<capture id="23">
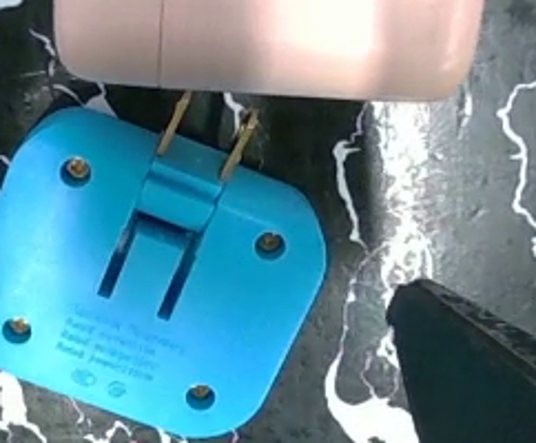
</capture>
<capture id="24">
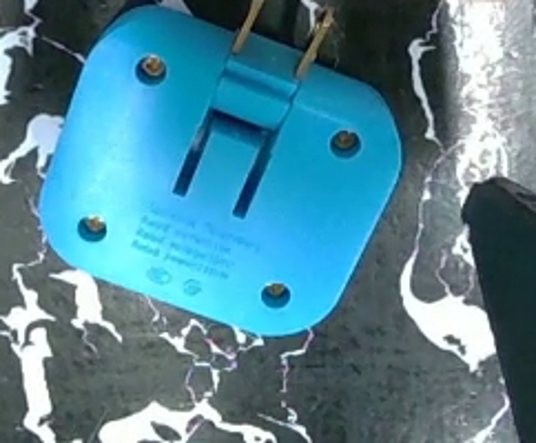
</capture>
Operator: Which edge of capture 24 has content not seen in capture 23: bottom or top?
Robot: bottom
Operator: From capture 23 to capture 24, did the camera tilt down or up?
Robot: down
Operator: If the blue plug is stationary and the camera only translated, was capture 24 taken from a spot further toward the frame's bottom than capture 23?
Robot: yes
